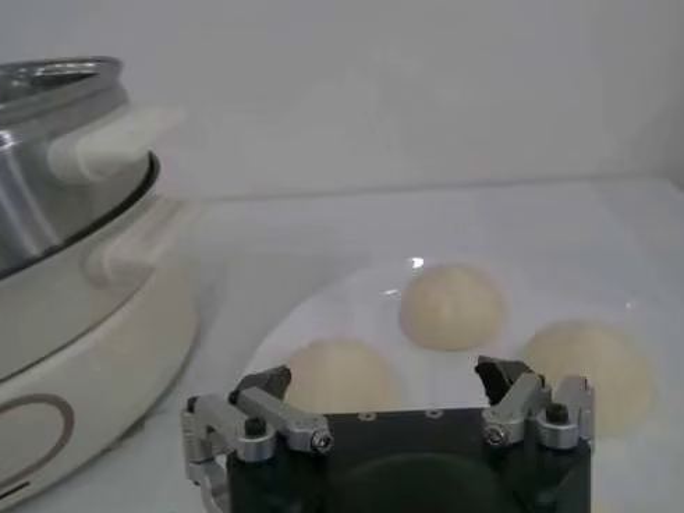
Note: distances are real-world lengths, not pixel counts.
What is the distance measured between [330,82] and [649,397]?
1.527 ft

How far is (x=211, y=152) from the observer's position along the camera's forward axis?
0.635 m

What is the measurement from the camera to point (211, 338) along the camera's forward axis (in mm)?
410

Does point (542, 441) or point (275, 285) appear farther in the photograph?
point (275, 285)

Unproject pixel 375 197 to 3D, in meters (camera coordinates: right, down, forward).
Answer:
(0.047, -0.081, 0.636)

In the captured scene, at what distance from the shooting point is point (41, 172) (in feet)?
0.775

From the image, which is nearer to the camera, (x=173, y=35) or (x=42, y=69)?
(x=42, y=69)

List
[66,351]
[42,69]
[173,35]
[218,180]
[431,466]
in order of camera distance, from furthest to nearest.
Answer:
[218,180] → [173,35] → [42,69] → [66,351] → [431,466]

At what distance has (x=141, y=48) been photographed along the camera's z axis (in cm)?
56.6

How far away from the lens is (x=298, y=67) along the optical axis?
1.841 ft

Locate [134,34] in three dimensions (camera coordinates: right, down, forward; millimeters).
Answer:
(-247, -265, 558)

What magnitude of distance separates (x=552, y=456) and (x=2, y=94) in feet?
1.586

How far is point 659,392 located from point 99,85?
39.9 centimetres

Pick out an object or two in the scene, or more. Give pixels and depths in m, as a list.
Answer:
- baozi [452, 307]: 0.378 m

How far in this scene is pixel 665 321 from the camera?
0.353 metres

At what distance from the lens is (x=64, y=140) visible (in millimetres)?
241

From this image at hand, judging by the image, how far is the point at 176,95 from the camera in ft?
1.958

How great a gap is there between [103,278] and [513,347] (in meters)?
0.293
